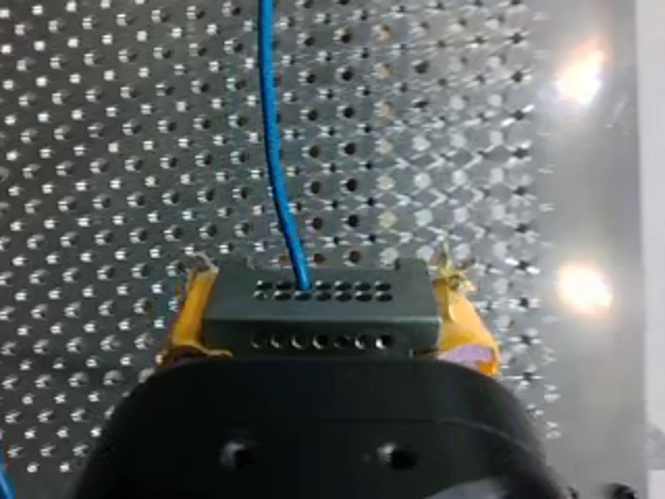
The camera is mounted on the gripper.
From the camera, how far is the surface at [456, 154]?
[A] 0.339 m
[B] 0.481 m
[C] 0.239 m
A
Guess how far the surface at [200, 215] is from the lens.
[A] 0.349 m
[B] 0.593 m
A
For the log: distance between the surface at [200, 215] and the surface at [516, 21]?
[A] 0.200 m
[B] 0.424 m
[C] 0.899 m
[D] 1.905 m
A
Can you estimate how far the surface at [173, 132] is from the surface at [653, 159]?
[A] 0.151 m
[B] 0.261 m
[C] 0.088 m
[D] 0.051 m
B
